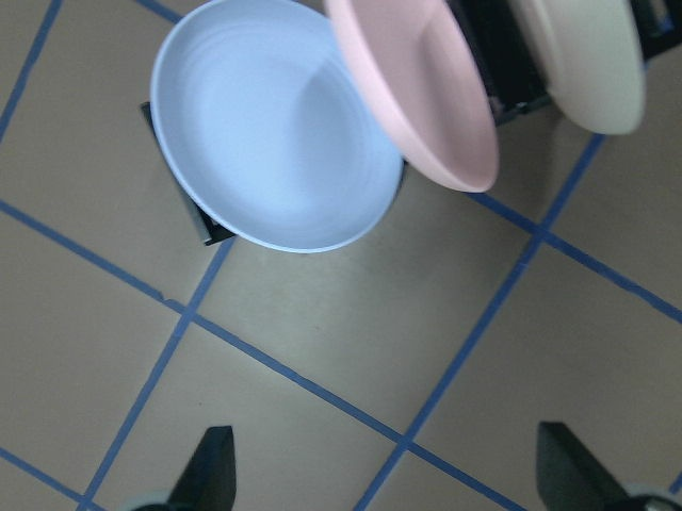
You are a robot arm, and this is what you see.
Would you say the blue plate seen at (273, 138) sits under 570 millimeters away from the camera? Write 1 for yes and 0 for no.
1

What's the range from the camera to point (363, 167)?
Depth: 411 millimeters.

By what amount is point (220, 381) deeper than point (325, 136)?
77 millimeters, approximately.

